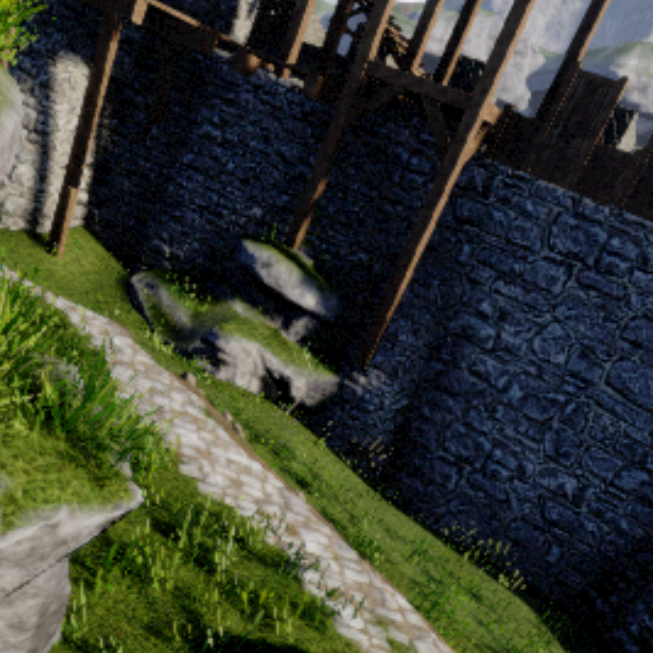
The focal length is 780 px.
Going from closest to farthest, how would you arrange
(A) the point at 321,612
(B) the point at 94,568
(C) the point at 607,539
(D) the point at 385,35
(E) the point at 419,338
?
(B) the point at 94,568, (A) the point at 321,612, (C) the point at 607,539, (E) the point at 419,338, (D) the point at 385,35

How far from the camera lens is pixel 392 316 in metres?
18.8

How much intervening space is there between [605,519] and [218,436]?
951cm

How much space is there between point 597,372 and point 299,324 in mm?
6683

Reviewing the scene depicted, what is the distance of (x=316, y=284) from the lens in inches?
751

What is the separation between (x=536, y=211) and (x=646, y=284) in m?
2.77

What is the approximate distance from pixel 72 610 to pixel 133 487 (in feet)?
7.86

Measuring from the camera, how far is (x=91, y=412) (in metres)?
5.40

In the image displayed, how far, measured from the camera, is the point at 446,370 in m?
18.9

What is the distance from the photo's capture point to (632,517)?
55.1ft

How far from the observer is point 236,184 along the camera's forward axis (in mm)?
20227

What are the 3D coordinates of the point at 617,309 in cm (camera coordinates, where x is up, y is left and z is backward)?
(17, -590, -1714)

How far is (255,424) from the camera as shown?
614 inches

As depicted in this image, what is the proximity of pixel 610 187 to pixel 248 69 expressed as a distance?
8855 mm

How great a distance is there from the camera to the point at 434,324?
18824 mm

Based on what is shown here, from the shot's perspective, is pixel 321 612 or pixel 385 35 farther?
pixel 385 35

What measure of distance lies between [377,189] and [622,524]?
946 cm

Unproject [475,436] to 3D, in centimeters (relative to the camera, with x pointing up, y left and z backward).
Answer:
(-268, -342, -1850)

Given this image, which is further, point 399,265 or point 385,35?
point 385,35

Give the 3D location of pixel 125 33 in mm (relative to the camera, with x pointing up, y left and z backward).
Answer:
(7083, 5115, -20842)

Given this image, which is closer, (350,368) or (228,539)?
(228,539)

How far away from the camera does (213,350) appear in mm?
17787

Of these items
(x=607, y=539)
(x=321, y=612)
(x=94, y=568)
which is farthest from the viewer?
(x=607, y=539)
